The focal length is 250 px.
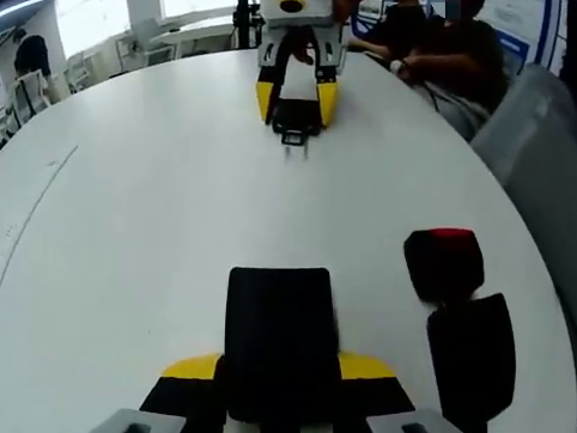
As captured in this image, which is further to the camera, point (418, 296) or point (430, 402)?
point (418, 296)

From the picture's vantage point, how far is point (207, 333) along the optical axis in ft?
0.416

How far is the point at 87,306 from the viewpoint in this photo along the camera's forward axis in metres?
0.128

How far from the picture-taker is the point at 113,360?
0.108 metres

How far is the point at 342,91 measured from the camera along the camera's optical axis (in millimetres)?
356

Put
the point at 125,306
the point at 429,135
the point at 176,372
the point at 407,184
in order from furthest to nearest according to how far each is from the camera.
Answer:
the point at 429,135 > the point at 407,184 > the point at 125,306 > the point at 176,372

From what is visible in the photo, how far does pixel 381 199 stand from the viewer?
0.200 m

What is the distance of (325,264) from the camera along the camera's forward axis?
0.159 metres

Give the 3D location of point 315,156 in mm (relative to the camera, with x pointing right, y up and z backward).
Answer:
(26, 57, -235)

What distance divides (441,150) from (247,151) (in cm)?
22.7

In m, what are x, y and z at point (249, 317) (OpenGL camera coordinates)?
(-0.017, -0.044, -0.102)

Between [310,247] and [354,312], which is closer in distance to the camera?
[354,312]

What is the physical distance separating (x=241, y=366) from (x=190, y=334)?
51mm

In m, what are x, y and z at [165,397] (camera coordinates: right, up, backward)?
(-0.039, -0.057, -0.058)

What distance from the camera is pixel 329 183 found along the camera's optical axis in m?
0.209

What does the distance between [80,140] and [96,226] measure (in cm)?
23.5

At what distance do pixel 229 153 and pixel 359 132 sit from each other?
0.146 metres

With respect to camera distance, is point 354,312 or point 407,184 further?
point 407,184

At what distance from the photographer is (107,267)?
15.1 cm

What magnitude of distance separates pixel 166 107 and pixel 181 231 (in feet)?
0.842

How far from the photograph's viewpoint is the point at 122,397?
94 millimetres

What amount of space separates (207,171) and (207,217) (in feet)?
0.184

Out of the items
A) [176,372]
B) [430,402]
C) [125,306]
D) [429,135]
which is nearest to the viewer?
[176,372]
